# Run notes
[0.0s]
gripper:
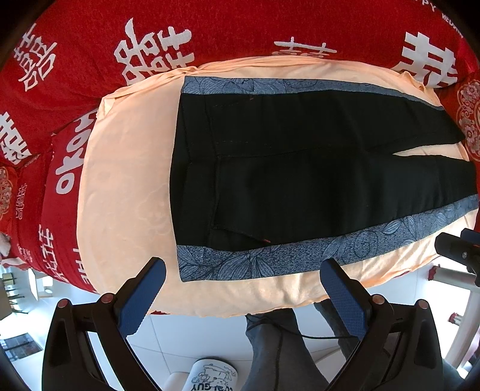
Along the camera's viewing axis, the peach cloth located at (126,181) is 0.30 metres out.
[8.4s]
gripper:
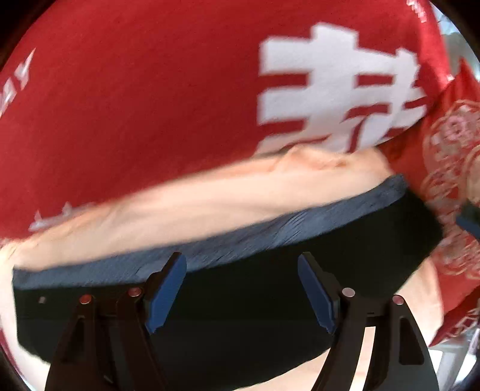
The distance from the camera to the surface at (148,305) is 0.07 metres.
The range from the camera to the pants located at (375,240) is 0.22 metres.
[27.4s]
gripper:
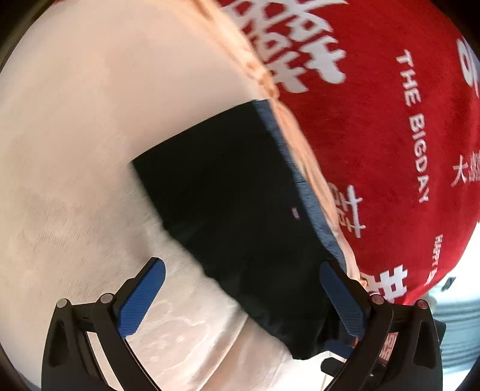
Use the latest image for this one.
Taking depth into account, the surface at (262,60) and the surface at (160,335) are 0.33 metres apart.
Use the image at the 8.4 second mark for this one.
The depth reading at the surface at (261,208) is 0.23 metres.
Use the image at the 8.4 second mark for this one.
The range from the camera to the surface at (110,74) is 0.09 metres.
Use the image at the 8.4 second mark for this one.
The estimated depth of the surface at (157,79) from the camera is 0.12 metres.
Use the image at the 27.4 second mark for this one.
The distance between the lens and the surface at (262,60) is 0.20 metres.
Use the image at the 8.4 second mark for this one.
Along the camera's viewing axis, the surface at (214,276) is 0.19 metres out.
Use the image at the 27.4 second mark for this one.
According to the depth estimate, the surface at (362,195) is 0.28 metres from the camera.
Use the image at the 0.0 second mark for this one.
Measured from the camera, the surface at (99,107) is 0.33 metres away.
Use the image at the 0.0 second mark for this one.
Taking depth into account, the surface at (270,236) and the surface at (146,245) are 0.20 metres apart.
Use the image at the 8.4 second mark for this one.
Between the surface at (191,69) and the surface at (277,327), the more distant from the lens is the surface at (277,327).
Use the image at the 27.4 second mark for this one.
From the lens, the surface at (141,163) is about 0.11 metres away.
